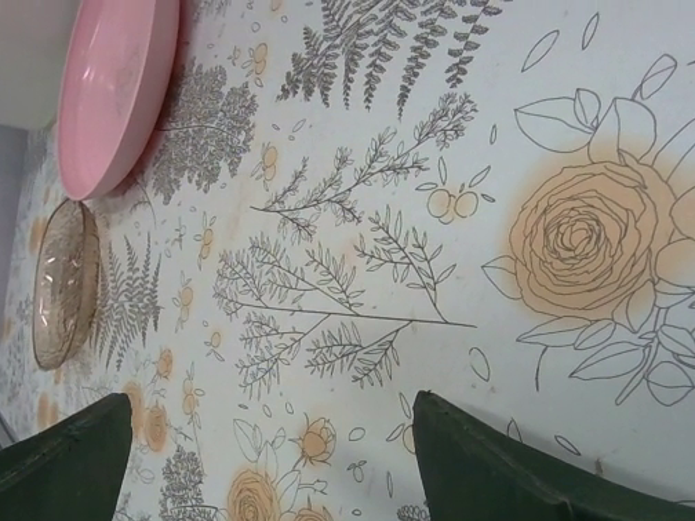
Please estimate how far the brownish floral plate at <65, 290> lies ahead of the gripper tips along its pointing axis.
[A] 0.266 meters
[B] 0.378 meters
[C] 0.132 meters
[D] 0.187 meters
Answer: A
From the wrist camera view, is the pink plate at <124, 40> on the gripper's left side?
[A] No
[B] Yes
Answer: B
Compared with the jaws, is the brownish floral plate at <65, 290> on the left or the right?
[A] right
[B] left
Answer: B
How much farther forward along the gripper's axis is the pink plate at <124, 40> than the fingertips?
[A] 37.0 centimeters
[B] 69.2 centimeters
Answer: A
